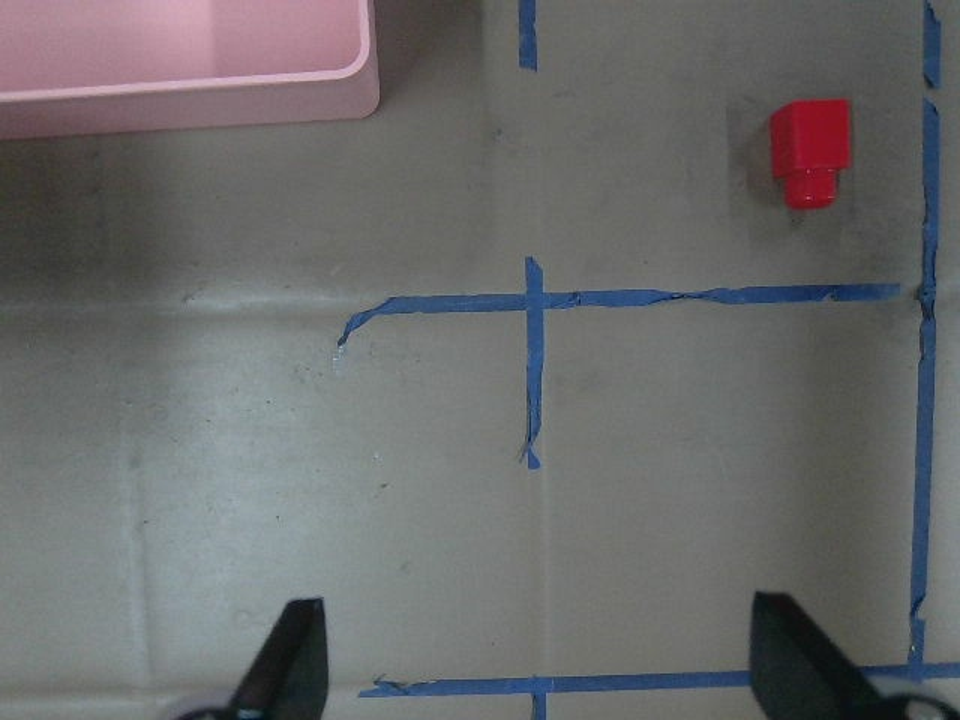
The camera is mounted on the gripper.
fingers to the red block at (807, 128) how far Approximately 33.0 cm.
